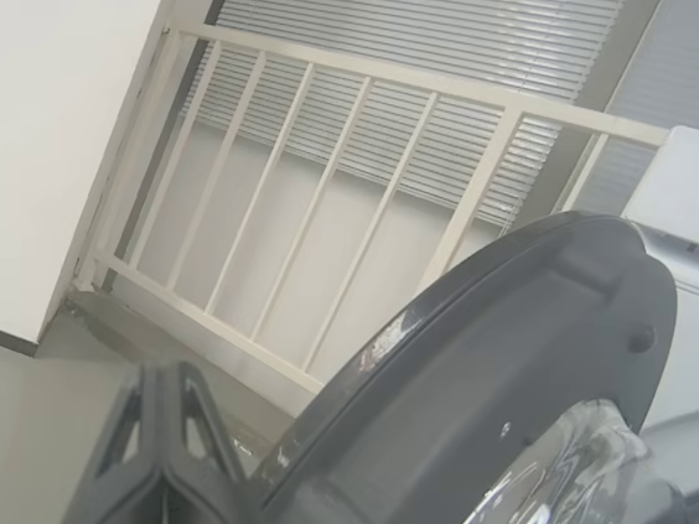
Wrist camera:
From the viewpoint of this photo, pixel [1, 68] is 1.203 m away.
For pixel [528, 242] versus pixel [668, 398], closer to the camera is pixel [528, 242].
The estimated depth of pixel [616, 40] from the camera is 1.335 m.
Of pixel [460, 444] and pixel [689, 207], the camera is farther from pixel [689, 207].
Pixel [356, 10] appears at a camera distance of 1.520 m.
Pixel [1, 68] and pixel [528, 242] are 1.346 m apart.
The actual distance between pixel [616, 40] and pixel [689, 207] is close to 0.907 m.
